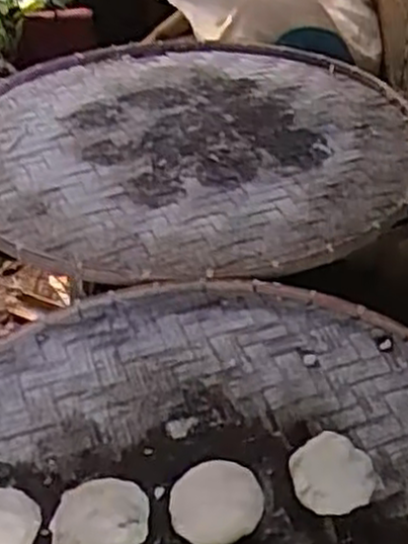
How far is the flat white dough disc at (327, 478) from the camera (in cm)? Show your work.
Edge pixels: (290, 475), (378, 475)
Physical size ≈ 8.6 cm
Size in pixels = 378 − 290 = 88 px
Focal length ≈ 800 px
Depth = focal length × physical size / size in pixels = 800 × 8.6 / 88 = 78.2 cm
